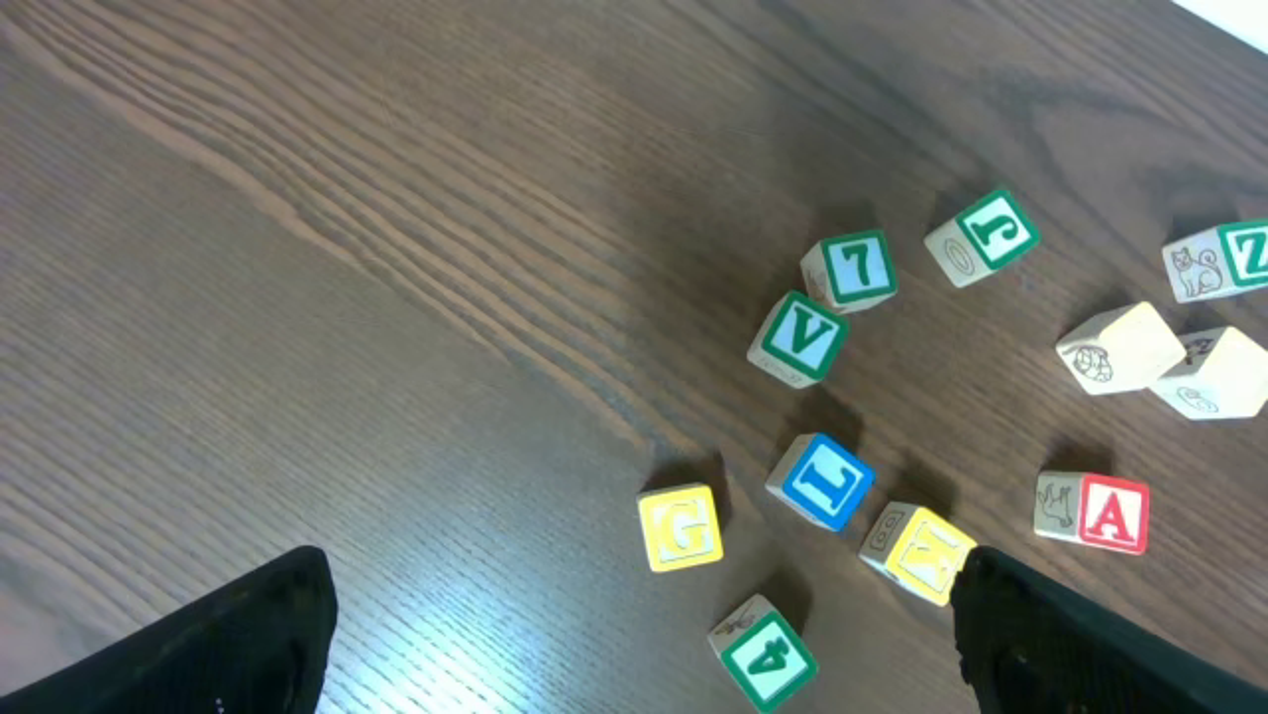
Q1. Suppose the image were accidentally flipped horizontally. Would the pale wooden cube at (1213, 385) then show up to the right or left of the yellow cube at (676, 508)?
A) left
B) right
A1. A

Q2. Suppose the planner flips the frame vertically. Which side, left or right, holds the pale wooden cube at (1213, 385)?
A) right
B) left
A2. A

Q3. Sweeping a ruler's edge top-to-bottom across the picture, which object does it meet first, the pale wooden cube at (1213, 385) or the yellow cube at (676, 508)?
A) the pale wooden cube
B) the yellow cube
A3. A

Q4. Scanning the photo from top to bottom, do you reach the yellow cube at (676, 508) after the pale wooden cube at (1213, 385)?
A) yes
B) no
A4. A

